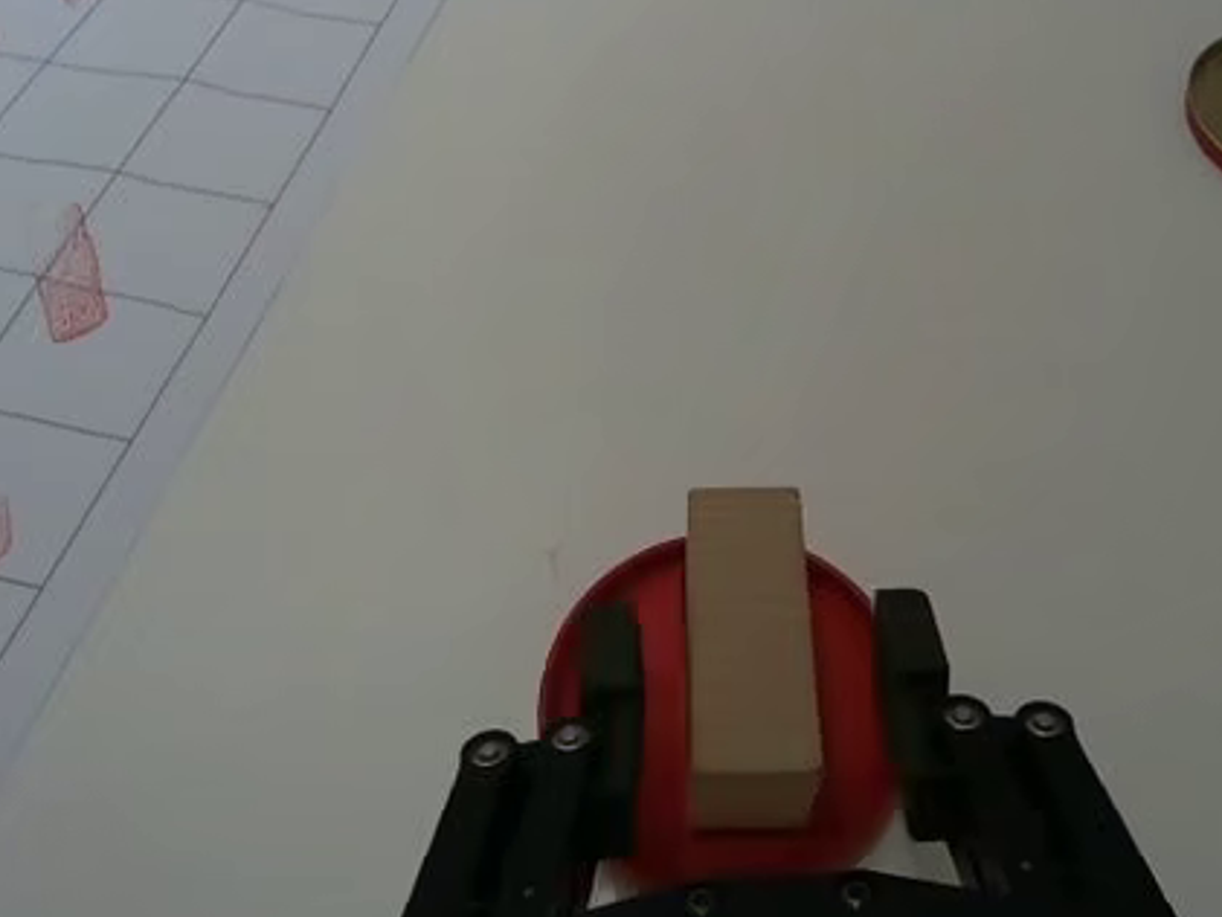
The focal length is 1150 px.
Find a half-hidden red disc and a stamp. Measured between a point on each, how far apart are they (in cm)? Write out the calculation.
Half-hidden red disc: at (843, 619), depth: about 20.7 cm
Stamp: at (750, 671), depth: about 15.9 cm
Difference across the image: about 1.8 cm
Depth difference = 20.7 - 15.9 = 4.8 cm
Straight-line distance = sqrt(difference across the image^2 + depth difference^2) = sqrt(1.8^2 + 4.8^2) = 5.1 cm
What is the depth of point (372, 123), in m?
0.28
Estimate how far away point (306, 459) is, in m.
0.23
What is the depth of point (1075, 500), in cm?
23.4
